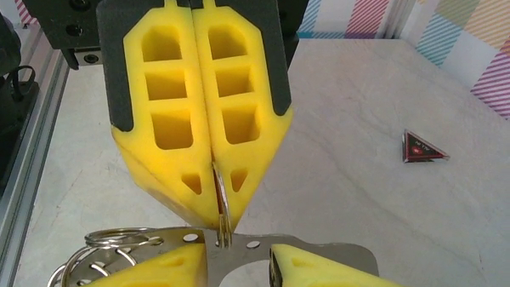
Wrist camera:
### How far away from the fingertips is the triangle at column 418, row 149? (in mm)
Approximately 448 mm.

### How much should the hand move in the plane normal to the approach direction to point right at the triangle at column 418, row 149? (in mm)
253 mm right; 148 mm down.

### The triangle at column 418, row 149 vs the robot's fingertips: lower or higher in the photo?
Higher.

